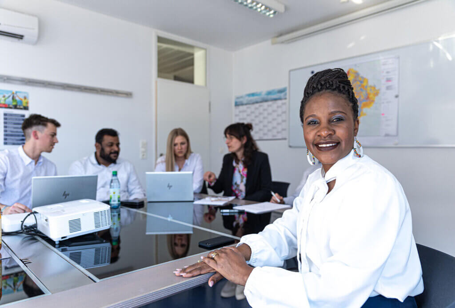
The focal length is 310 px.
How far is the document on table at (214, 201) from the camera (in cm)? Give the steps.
Endpoints: (194, 201), (231, 201)
Physical span ~ 28.2 cm
Apparent span = 231 - 194 = 37 px
Depth = focal length * physical span / apparent span = 310 * 28.2 / 37 = 236.3 cm
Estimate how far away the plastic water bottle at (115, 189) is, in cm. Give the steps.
Endpoints: (114, 170), (114, 209)
Physical span ~ 27.8 cm
Apparent span = 209 - 170 = 39 px
Depth = focal length * physical span / apparent span = 310 * 27.8 / 39 = 221.0 cm
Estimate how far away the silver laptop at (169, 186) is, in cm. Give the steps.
Endpoints: (145, 187), (193, 186)
Physical span ~ 37.4 cm
Apparent span = sqrt((193 - 145)**2 + (187 - 186)**2) = 48 px
Depth = focal length * physical span / apparent span = 310 * 37.4 / 48 = 241.5 cm
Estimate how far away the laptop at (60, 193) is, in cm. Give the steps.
Endpoints: (31, 193), (96, 189)
Physical span ~ 39.5 cm
Apparent span = sqrt((96 - 31)**2 + (193 - 189)**2) = 65 px
Depth = focal length * physical span / apparent span = 310 * 39.5 / 65 = 188.4 cm
